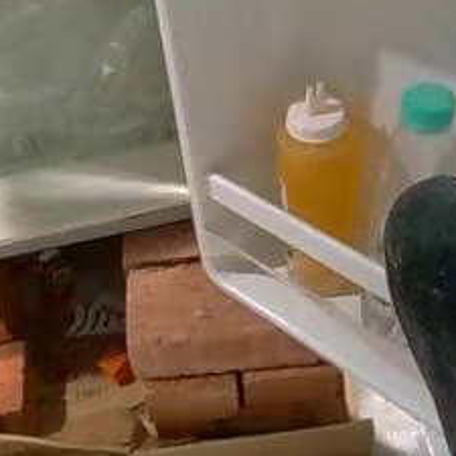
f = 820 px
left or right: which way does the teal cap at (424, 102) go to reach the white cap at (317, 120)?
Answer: left
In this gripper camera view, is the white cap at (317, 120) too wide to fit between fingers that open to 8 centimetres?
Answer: no
